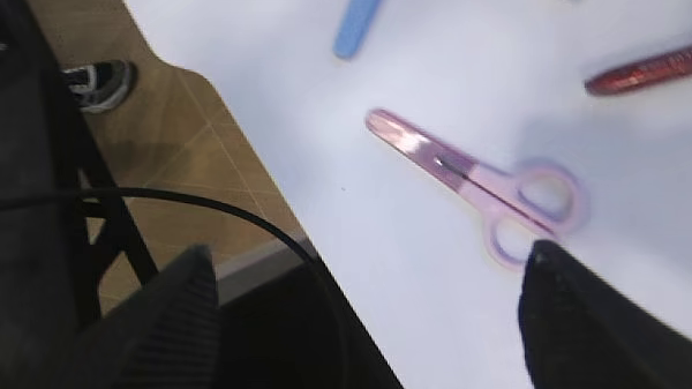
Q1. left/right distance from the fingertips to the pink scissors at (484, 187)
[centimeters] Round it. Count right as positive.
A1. 6

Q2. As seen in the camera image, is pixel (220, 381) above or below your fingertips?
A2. below

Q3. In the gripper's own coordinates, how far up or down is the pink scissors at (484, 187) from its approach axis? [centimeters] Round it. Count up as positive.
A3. -6

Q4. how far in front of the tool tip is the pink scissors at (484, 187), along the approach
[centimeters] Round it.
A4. 15

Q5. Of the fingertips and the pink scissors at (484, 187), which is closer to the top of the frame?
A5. the pink scissors at (484, 187)

